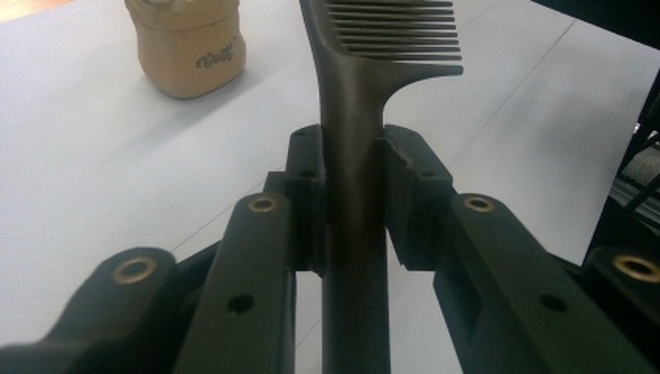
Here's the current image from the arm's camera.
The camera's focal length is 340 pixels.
Query: Do you have the handle in sight?
Result: yes
